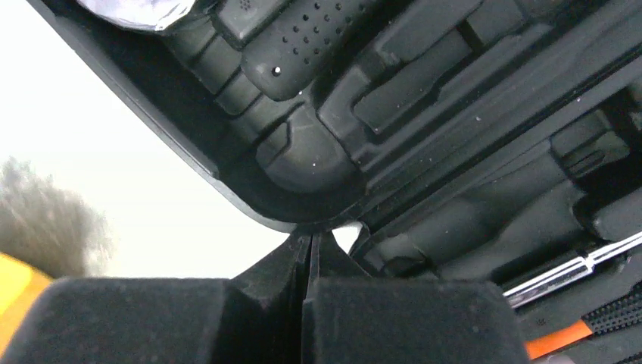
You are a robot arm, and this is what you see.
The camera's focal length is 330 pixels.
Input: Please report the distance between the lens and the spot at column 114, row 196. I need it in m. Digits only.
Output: 0.161
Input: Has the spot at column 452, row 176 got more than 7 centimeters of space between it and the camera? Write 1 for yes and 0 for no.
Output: 1
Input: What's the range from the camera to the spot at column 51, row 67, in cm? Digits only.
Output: 13.7
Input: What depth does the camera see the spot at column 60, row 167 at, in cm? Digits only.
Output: 15.8
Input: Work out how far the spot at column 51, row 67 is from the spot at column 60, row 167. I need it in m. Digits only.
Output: 0.048
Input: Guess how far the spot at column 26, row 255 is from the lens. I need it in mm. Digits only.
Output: 187
